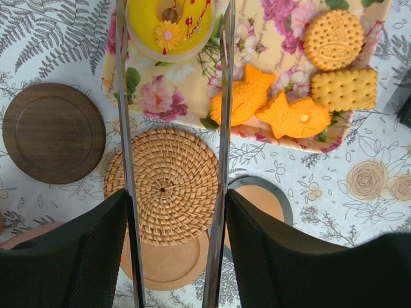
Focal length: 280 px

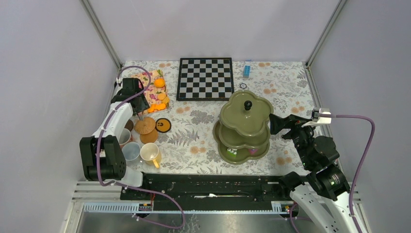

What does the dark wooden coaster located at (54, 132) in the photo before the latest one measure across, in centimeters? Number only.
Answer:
9
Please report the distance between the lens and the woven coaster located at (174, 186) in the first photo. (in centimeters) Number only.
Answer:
25
